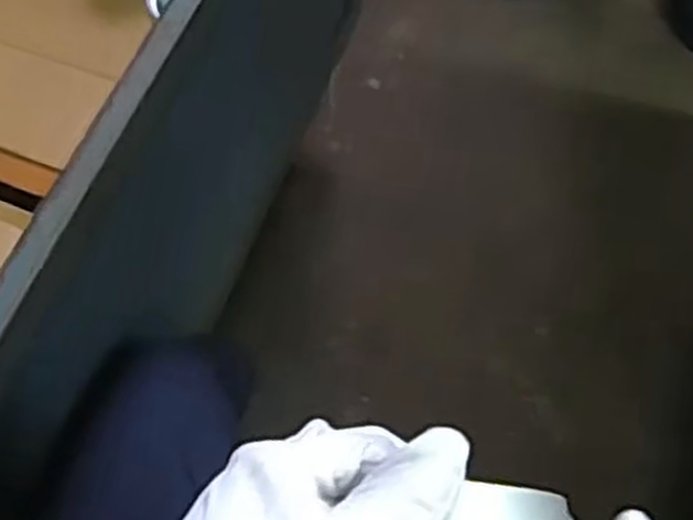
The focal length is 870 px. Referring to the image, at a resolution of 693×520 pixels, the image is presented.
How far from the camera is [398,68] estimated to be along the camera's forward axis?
1345 mm

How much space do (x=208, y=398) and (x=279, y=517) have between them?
36.1 centimetres

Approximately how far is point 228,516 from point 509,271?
3.267 feet

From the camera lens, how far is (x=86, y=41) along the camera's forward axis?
84.2cm

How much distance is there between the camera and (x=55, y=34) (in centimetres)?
83.9

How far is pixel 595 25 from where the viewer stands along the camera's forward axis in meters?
1.438

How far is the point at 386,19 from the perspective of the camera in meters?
1.382

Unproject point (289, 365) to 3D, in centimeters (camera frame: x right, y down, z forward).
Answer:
(-7.0, 11.9, 101.7)

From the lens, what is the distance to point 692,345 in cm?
109.5

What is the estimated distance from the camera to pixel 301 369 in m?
1.029

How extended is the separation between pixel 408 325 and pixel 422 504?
896mm

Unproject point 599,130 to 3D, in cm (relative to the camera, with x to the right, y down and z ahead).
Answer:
(37.3, -19.8, 132.9)

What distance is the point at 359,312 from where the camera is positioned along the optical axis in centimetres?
118.3

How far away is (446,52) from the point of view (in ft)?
4.529

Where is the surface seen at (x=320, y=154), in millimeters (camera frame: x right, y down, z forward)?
(-43, -157, 1270)
